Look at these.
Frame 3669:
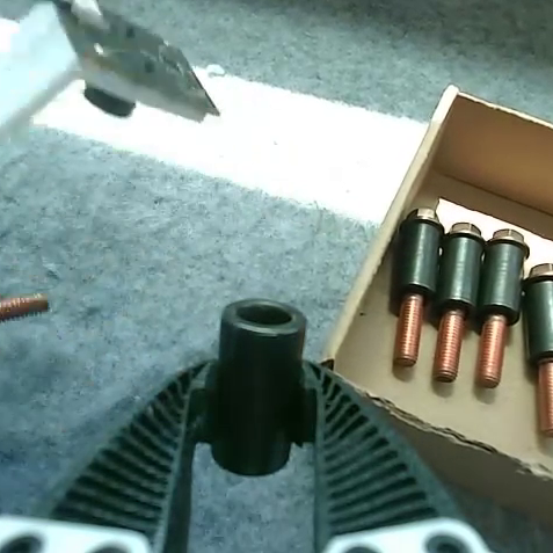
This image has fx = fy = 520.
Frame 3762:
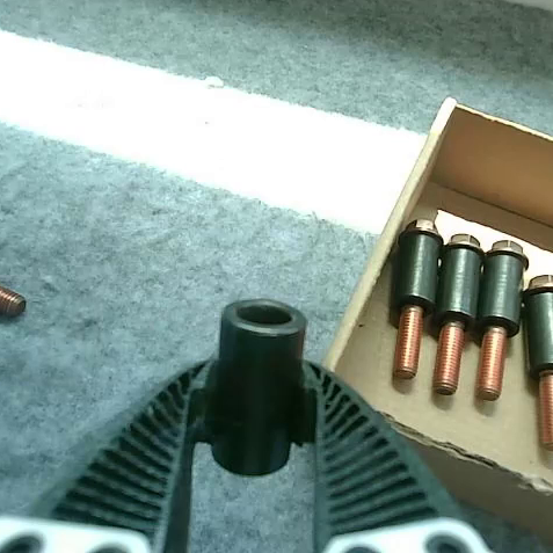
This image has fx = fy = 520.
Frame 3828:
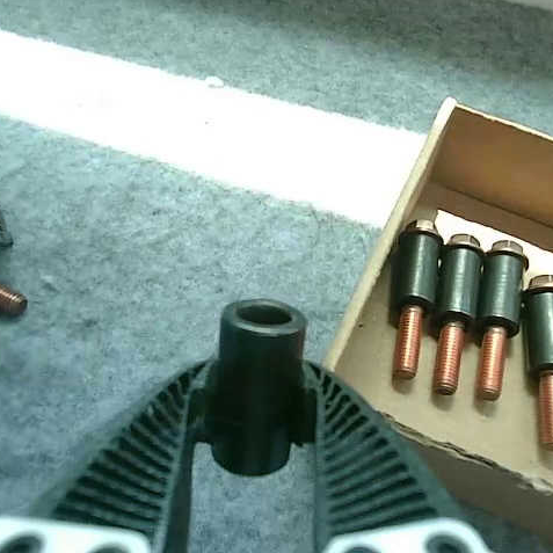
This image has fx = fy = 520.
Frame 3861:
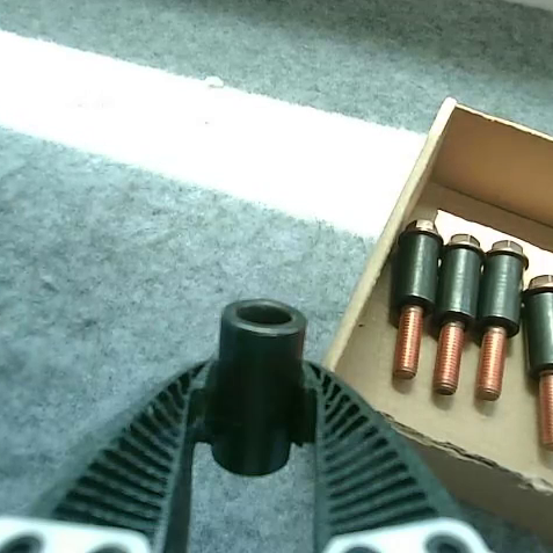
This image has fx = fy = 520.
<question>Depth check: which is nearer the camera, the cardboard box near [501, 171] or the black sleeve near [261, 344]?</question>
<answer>The black sleeve</answer>
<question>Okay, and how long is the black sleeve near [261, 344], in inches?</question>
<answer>Approximately 1.5 inches</answer>
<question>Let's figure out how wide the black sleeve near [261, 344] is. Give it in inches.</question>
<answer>Approximately 0.8 inches</answer>
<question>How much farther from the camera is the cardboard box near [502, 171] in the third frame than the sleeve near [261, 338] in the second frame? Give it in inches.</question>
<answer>5.7 inches</answer>
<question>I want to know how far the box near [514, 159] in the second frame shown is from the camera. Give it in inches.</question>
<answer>Approximately 9.8 inches</answer>
